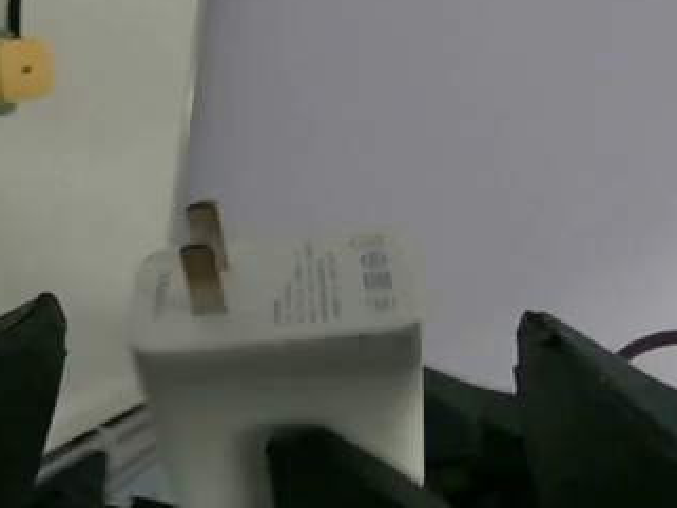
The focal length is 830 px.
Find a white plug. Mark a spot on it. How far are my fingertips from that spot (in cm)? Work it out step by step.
Where the fingertips would meet: at (288, 325), depth ~ 14.9 cm
White plug: at (262, 338), depth ~ 14.3 cm
Ahead = object depth - fingertip depth = 14.3 - 14.9 = -0.6 cm
Right of the fingertips ~ -0.4 cm
Down from the fingertips ~ 0.2 cm
Distance = sqrt(ahead**2 + right**2 + down**2) = sqrt((-0.6)**2 + (-0.4)**2 + 0.2**2) = 0.7 cm
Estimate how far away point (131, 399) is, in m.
0.742
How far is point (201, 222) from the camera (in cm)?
14.9
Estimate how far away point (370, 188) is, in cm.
82.8
